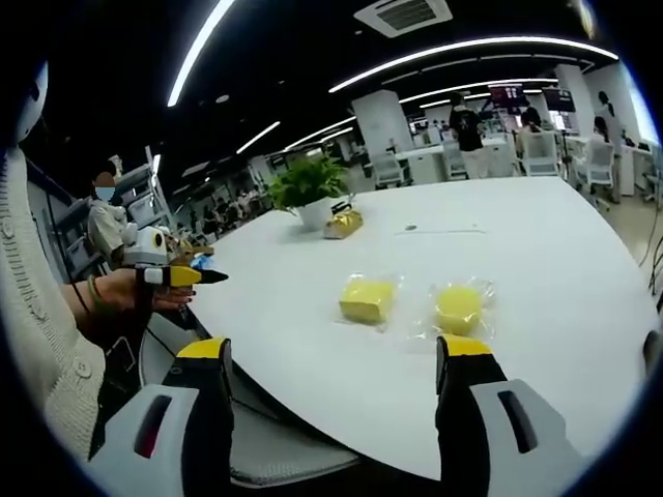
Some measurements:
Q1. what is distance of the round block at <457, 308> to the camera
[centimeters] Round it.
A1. Close to 27 cm.

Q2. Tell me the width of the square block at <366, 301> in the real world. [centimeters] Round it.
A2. Looks like 9 cm.

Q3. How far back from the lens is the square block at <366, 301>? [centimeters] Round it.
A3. The square block at <366, 301> sits about 36 cm away.

